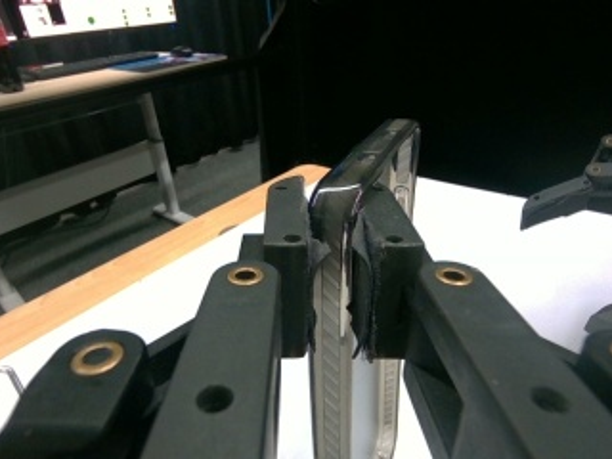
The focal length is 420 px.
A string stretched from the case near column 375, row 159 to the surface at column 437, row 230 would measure 41.1 cm.
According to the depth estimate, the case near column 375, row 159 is 10.5 cm from the camera.
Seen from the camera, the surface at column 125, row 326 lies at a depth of 37.8 cm.
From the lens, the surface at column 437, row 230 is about 49.2 cm away.
